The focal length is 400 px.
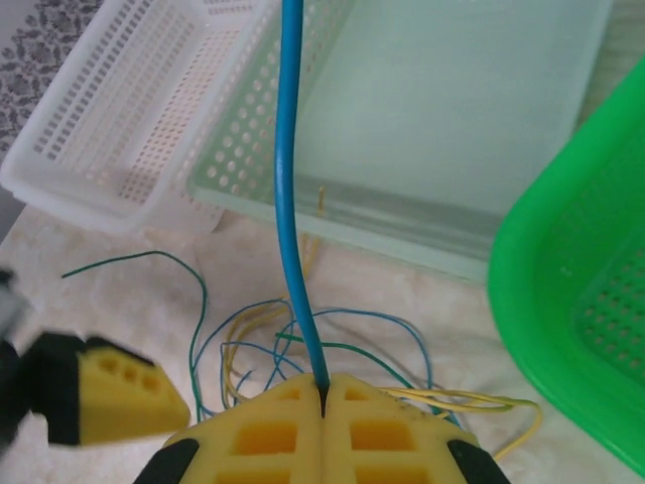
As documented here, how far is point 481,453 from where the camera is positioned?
60 millimetres

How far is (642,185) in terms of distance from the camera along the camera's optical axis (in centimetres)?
22.4

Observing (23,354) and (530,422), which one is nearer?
(23,354)

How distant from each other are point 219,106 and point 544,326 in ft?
0.884

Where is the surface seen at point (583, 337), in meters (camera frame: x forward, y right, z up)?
(0.234, 0.155, -0.054)

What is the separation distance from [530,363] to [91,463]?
384mm

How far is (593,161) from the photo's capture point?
18.3 centimetres

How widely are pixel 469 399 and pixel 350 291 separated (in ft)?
0.371

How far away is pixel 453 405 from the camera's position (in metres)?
0.245

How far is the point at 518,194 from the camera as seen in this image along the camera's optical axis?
11.17 inches

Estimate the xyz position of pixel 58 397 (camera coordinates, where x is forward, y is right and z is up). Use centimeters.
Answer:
(19.8, -13.3, -7.6)

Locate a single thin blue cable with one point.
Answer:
[287,182]

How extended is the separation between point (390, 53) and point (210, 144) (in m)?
0.200

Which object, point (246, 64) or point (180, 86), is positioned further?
point (180, 86)

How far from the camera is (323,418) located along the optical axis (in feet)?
0.233

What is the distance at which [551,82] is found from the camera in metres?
0.304

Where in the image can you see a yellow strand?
(500, 408)

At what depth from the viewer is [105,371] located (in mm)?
199

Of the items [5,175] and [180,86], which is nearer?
[5,175]
